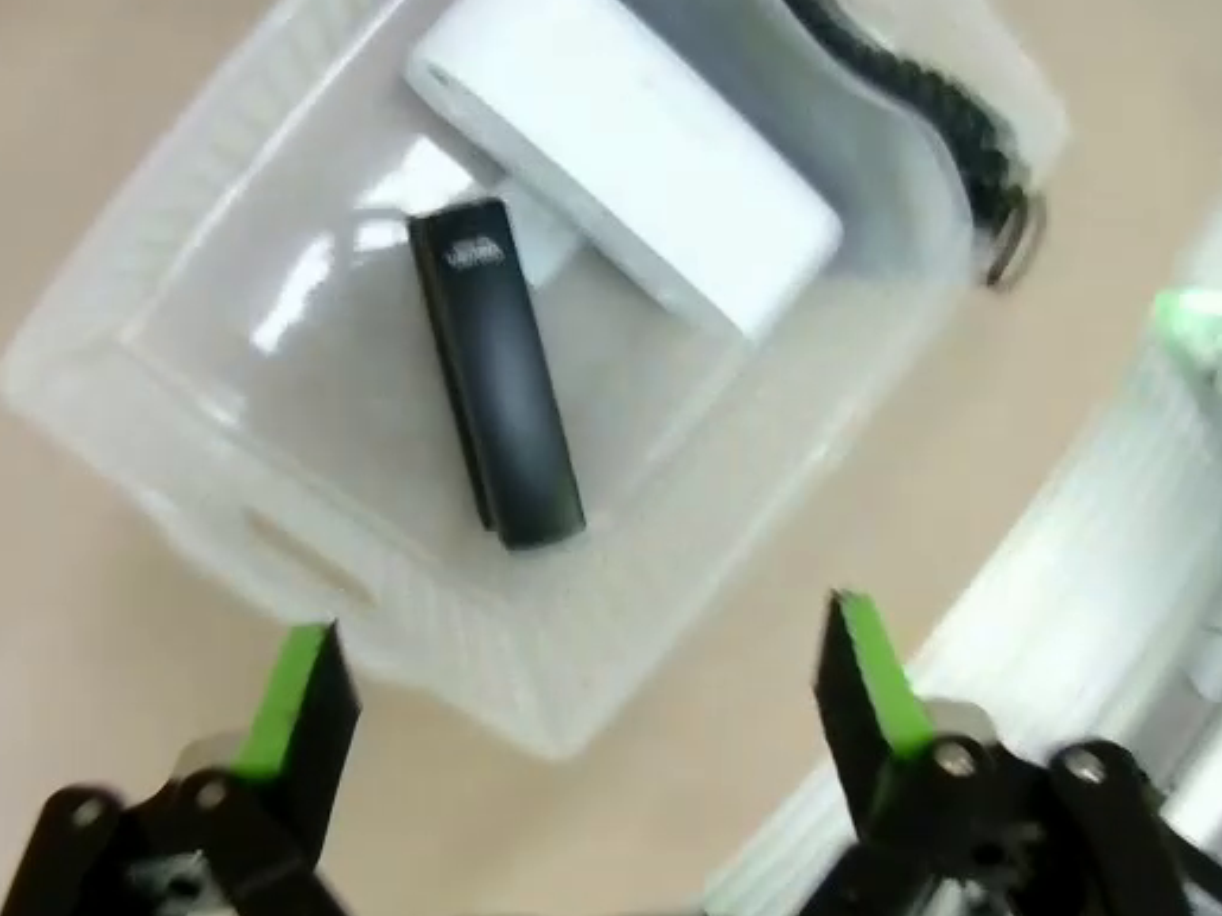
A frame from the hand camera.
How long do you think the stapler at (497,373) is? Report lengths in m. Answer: 0.108m.
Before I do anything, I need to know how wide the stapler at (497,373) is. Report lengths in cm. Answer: Approximately 3.2cm.
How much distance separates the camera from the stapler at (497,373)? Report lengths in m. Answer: Estimated at 0.264m.
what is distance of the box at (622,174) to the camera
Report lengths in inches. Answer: I'd say 9.1in.
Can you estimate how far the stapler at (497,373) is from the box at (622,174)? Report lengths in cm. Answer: Estimated: 7.3cm.
